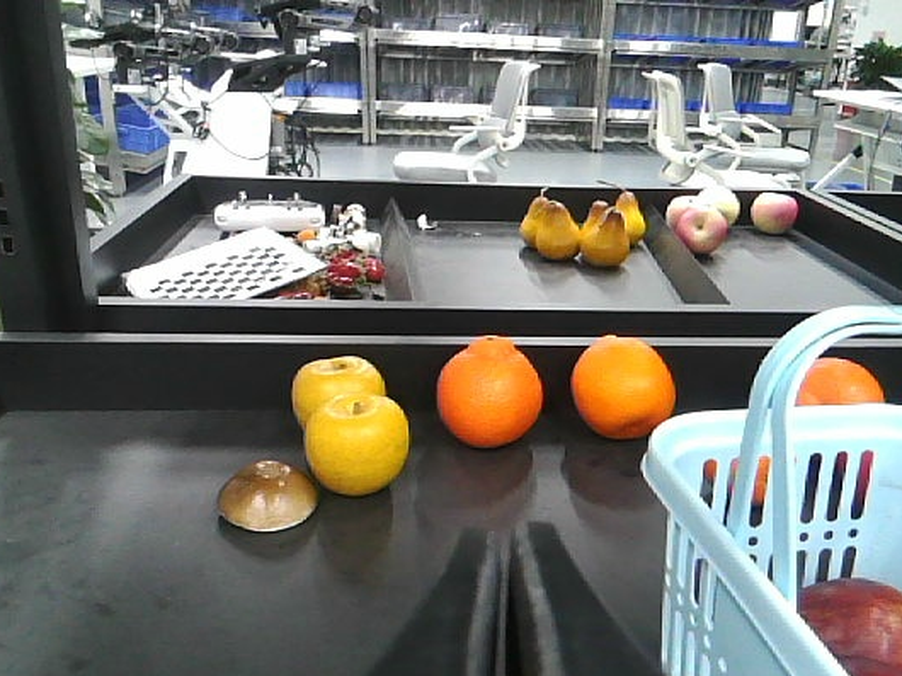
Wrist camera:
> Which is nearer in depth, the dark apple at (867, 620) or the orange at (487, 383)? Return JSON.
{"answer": "dark apple"}
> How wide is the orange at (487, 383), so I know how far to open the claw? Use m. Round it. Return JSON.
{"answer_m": 0.09}
